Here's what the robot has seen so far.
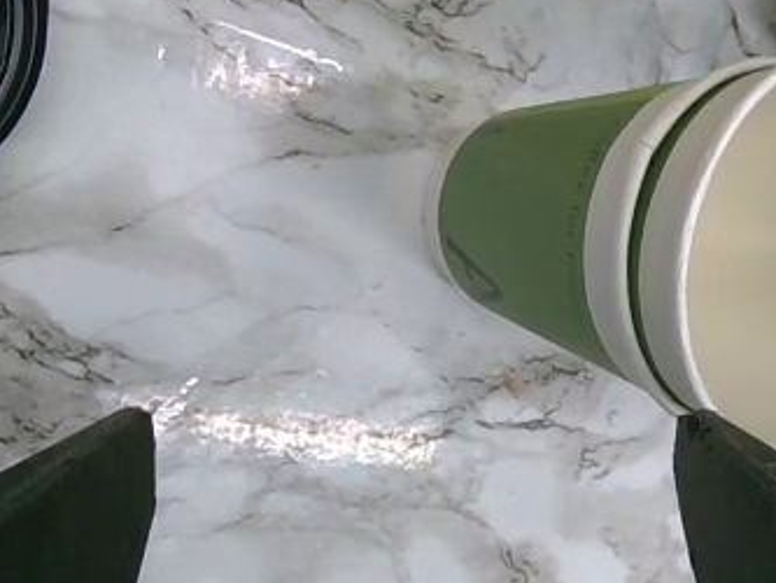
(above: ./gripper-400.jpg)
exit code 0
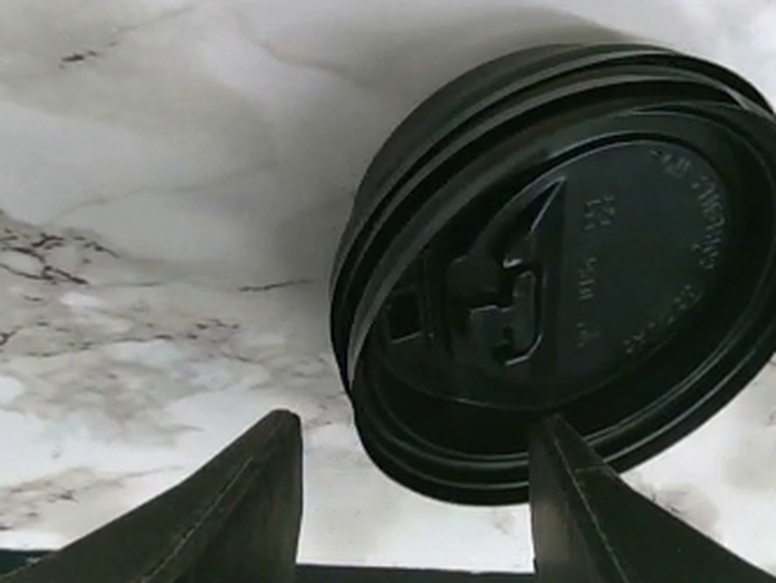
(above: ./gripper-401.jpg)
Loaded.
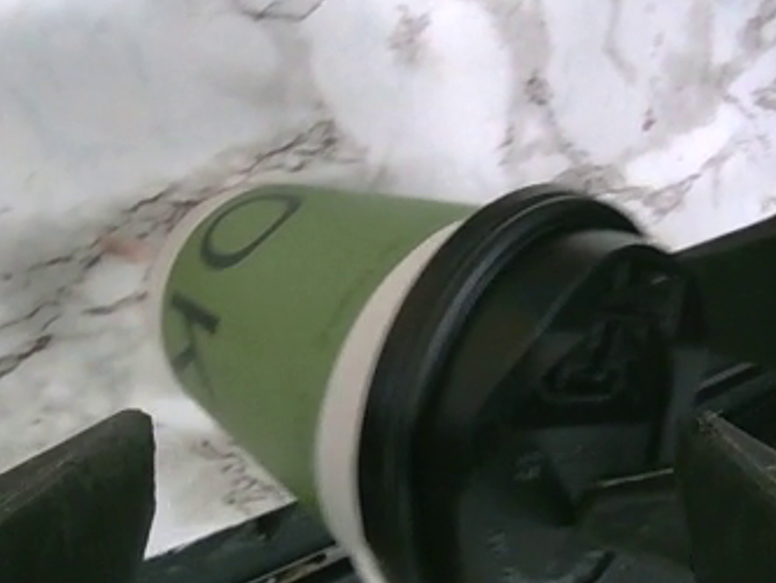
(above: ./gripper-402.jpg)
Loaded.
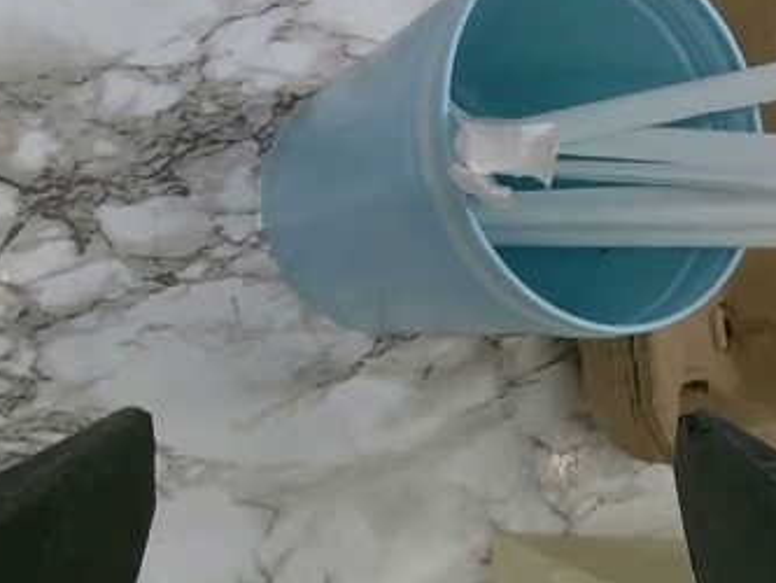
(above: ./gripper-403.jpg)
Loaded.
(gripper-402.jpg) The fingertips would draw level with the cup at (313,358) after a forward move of 2 centimetres.
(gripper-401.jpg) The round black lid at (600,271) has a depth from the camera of 17 centimetres.
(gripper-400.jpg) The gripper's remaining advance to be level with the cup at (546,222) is 8 centimetres.
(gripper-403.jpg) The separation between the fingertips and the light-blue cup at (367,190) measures 12 centimetres.
